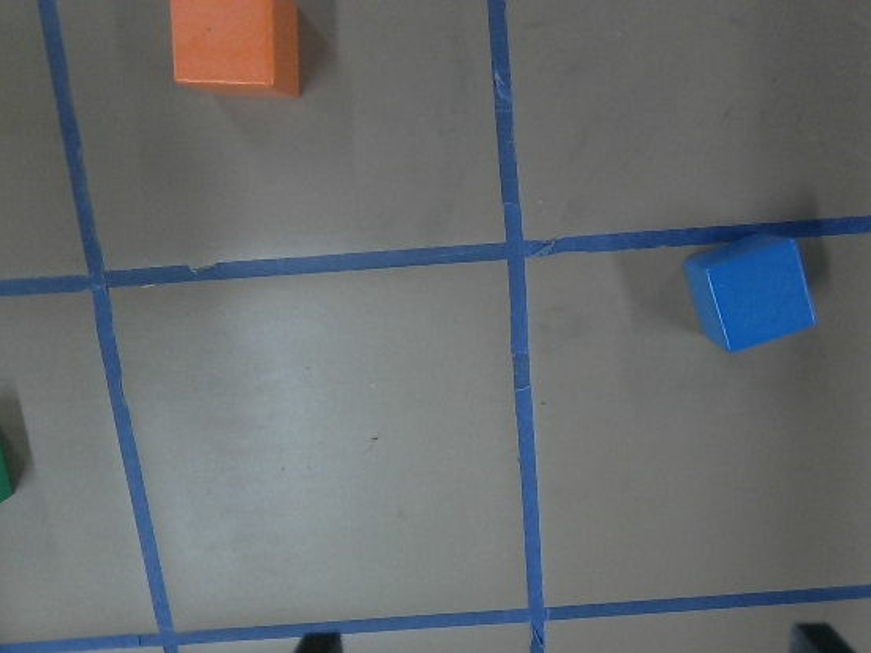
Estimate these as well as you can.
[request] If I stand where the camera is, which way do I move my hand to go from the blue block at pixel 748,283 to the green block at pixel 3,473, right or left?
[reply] left
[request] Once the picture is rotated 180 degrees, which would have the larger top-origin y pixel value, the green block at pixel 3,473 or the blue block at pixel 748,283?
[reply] the blue block
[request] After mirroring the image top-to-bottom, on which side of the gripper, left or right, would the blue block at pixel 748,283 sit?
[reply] right
